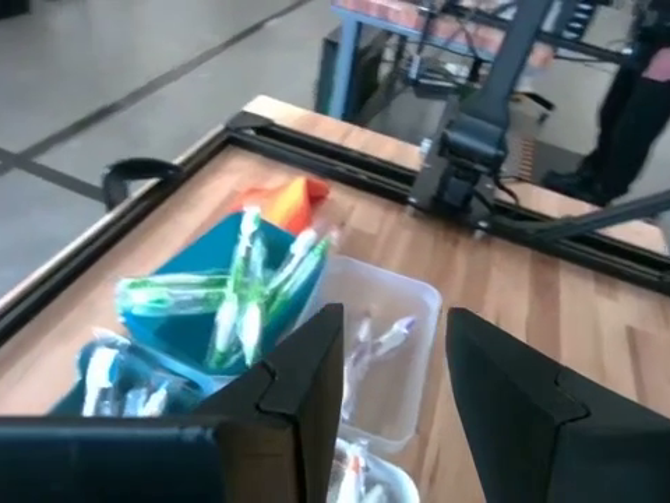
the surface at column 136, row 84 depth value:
2.60 metres
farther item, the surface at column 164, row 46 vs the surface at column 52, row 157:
the surface at column 164, row 46
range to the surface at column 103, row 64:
2.72 metres
